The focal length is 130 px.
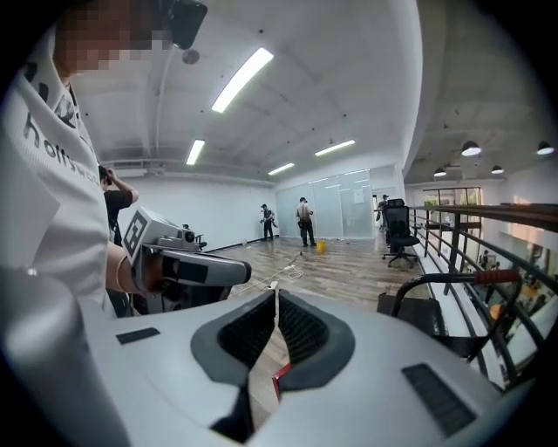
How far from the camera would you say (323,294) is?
153.7cm

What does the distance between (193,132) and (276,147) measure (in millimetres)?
2868

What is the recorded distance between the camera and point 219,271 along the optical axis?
127mm

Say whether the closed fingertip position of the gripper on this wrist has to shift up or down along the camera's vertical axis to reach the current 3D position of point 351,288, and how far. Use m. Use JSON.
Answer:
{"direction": "down", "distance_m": 0.770}

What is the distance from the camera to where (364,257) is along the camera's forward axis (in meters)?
2.475

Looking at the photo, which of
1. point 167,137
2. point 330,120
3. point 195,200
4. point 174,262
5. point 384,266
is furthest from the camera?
point 195,200

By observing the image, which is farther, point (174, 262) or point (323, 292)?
point (323, 292)

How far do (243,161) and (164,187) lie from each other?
127.21 inches

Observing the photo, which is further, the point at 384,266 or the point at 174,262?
the point at 384,266

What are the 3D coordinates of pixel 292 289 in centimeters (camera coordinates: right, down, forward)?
(21.7, 88.8, 177.1)

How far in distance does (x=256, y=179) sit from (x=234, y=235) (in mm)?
2532

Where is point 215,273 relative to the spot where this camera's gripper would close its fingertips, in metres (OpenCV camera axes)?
(-0.057, -0.005, 0.019)

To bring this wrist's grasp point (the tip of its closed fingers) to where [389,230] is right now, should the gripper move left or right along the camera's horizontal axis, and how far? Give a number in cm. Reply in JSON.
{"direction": "right", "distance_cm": 210.0}

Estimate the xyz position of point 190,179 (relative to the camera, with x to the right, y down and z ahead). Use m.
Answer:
(-3.150, -1.729, 4.145)

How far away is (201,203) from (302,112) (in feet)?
14.388

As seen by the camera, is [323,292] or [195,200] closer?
[323,292]

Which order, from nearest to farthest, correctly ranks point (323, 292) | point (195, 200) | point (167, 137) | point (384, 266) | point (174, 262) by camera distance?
point (174, 262) → point (323, 292) → point (384, 266) → point (167, 137) → point (195, 200)

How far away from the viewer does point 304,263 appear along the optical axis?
8.967 ft

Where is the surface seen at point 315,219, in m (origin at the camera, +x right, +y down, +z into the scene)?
(1.522, -0.298, 5.182)

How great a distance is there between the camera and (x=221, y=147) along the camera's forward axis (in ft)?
12.936

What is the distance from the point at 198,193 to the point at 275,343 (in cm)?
499.7

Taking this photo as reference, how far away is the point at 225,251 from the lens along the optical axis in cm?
467.1

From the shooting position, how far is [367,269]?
196.0 centimetres

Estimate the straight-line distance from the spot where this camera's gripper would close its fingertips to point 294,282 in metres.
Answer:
2.049

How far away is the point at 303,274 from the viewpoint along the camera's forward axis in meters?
2.199

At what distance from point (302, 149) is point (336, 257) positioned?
4.145 metres

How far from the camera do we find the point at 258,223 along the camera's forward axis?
19.890 ft
